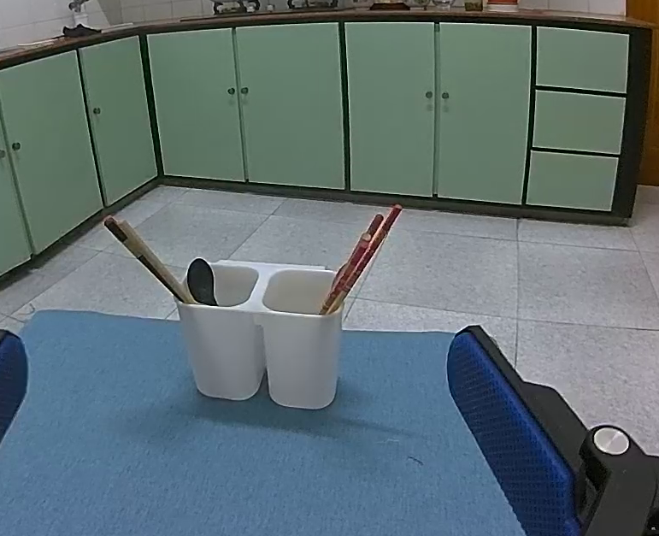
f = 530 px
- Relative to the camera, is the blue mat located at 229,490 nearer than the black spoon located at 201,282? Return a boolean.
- true
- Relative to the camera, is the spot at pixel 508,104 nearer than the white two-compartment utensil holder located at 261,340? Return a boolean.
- false
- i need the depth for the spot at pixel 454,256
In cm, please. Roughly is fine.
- That's 179 cm.
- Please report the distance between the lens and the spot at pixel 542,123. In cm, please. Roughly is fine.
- The camera is 179 cm from the spot at pixel 542,123.
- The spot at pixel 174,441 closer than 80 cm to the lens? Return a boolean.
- true
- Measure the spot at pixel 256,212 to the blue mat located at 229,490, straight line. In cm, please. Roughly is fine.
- Somewhere around 179 cm.
